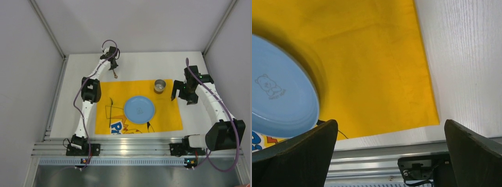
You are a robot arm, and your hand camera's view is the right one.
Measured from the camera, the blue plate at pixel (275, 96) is 31.1 cm away.
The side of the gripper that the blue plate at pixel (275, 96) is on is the left.
